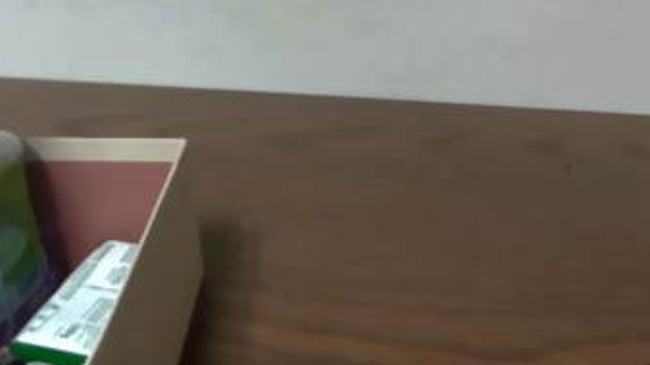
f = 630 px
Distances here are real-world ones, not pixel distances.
<question>Give an estimate of the distance between pixel (324, 52) and pixel (245, 4).</question>
<answer>3.4 in</answer>
<question>Compared with pixel (187, 269), is pixel (20, 24) closer to the camera? Reply YES or NO.</question>
<answer>NO</answer>
<question>Judging by depth only, is pixel (300, 139) nearer to the viewer than pixel (431, 339)? Reply YES or NO.</question>
<answer>NO</answer>
<question>Pixel (245, 4) — depth?</question>
<answer>23.2 in</answer>
<question>Less than 48 in from the camera: is that where pixel (324, 52) is? Reply YES or NO.</question>
<answer>YES</answer>
